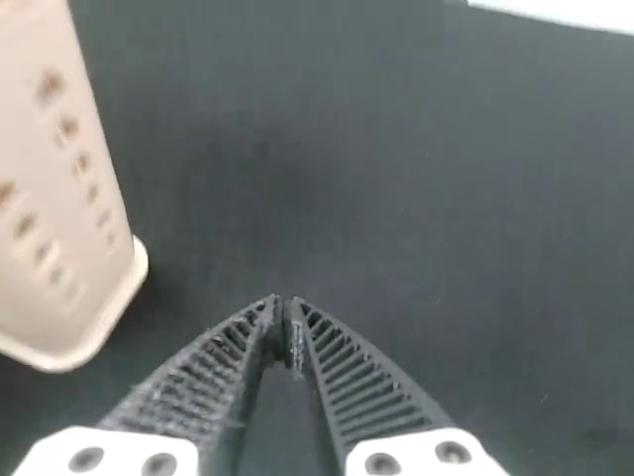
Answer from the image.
(1) How far does the camera sit from the surface at x=40, y=386? In centimetres, please.
Solution: 20.8 cm
(2) Estimate the real-world distance between the surface at x=182, y=360 and the surface at x=586, y=244. In centimetres, please.
Solution: 29.0 cm
(3) Guess how far the surface at x=249, y=451 is from the lens. In centimetres, please.
Solution: 20.5 cm
(4) Say the depth of the surface at x=484, y=353. In centimetres, please.
Solution: 24.7 cm
(5) What's the distance from my viewpoint to the surface at x=182, y=360? In centimetres, please.
Solution: 10.2 cm
(6) I want to know how far the surface at x=186, y=198 is from the camera. In centimetres, please.
Solution: 27.4 cm
